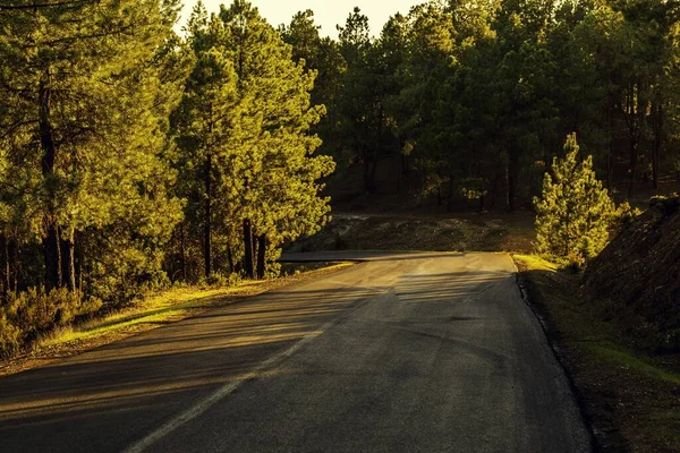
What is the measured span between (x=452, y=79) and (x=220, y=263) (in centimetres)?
2836

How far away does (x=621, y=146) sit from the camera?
65.9m

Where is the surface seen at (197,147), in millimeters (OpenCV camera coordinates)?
(-6157, -3410, 26016)

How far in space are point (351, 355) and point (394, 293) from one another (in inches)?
347

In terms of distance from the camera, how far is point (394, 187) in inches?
2864

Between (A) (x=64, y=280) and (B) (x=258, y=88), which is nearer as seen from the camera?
(A) (x=64, y=280)

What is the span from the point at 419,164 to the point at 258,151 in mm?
33429

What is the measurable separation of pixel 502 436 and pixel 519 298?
1190 centimetres

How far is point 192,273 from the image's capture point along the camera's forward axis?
3412 cm

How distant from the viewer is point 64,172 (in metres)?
16.9

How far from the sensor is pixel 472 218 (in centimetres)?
5425

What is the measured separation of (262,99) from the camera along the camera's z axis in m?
29.5

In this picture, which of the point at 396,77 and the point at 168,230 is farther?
the point at 396,77

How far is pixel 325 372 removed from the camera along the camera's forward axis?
8.73 metres

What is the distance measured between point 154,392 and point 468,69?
53.0 m

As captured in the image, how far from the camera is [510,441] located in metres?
6.10

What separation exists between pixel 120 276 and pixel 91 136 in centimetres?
868

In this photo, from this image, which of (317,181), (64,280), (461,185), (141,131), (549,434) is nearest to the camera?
(549,434)

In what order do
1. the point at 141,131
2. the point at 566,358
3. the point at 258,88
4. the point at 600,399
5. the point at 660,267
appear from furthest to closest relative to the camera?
the point at 258,88, the point at 141,131, the point at 660,267, the point at 566,358, the point at 600,399

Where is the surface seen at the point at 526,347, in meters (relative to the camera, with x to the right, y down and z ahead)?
(3.33, 2.15, 10.72)

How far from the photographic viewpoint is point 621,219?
30875 mm

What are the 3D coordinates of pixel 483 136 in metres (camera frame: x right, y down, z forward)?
(12.73, -8.00, 53.34)

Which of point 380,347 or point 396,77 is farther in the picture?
point 396,77
